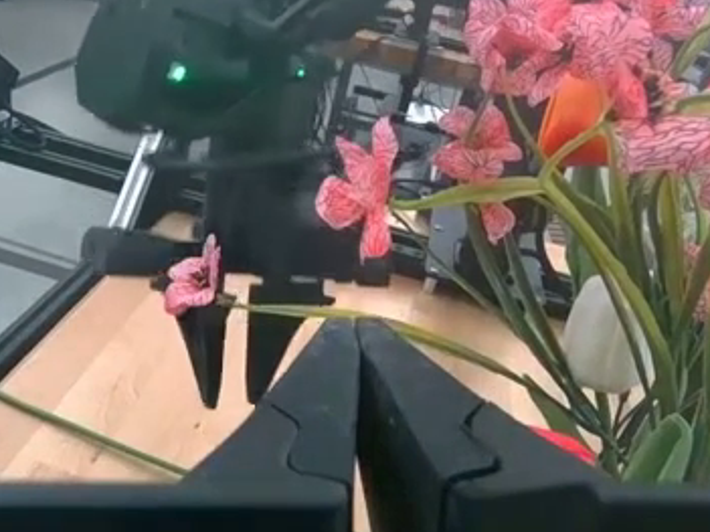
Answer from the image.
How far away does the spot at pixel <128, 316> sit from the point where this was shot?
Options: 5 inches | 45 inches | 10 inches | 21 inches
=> 21 inches
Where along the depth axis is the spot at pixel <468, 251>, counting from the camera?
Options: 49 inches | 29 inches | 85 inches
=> 29 inches
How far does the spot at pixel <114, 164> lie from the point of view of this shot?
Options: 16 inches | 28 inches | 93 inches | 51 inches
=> 28 inches
